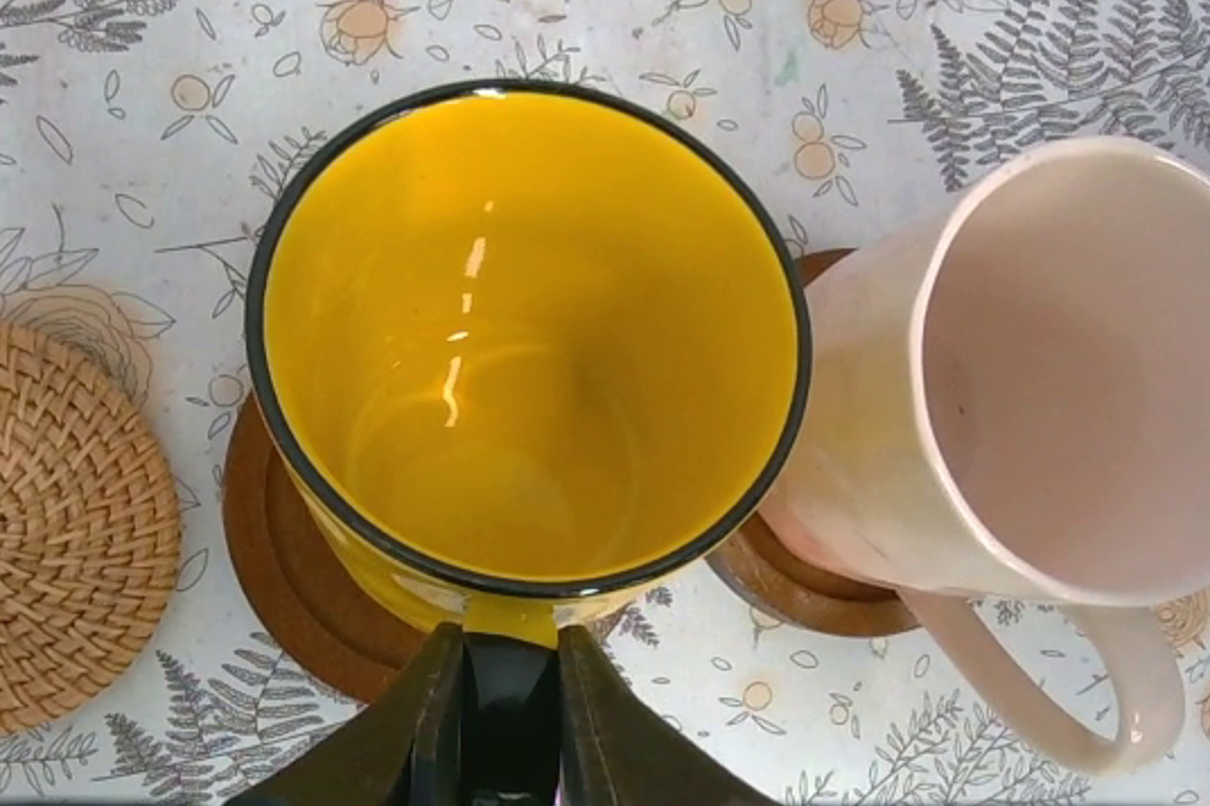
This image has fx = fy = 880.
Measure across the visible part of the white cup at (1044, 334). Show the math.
Actual span ~ 12.2 cm
Opposite edges: (972, 683), (1085, 139)
Span in pixels = sqrt((1085 - 972)**2 + (683 - 139)**2) = 556 px
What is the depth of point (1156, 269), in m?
0.181
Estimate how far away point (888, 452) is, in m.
0.162
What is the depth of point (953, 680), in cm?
26.2
